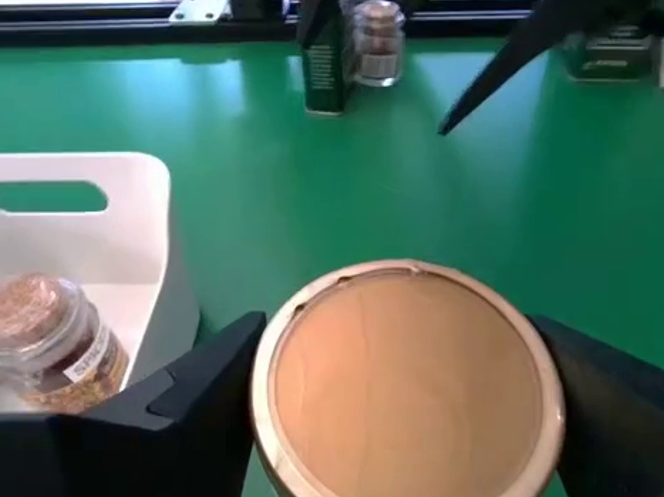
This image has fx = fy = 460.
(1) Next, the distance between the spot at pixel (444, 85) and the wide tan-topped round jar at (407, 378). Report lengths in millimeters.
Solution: 358
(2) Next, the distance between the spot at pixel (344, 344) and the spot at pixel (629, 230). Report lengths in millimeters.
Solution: 246
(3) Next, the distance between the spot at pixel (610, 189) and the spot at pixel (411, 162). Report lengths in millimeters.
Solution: 128
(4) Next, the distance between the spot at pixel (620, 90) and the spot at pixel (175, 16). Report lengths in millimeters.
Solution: 427
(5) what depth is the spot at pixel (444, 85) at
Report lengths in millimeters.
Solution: 393
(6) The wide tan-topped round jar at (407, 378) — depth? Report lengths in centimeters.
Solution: 8.6
